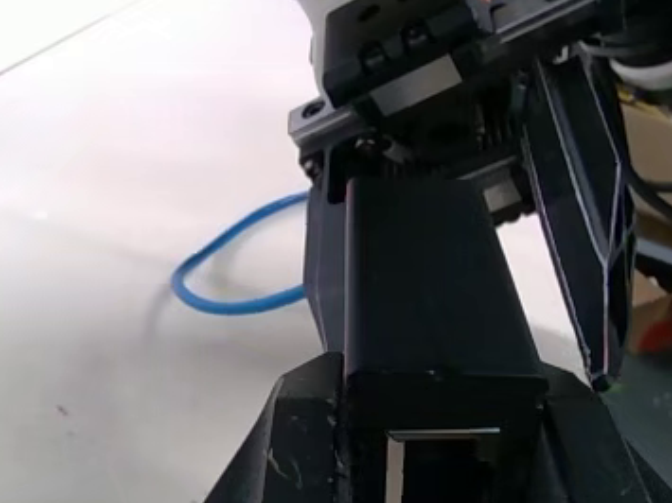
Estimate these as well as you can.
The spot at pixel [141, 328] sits 0.314 m from the camera.
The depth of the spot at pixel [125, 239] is 0.363 m.
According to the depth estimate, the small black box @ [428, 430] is 0.075 m from the camera.
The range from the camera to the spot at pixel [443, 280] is 0.092 m.
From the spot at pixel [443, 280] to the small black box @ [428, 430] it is 0.023 m.
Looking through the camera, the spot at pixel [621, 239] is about 0.134 m away.
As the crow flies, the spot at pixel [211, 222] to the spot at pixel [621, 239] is 0.280 m.
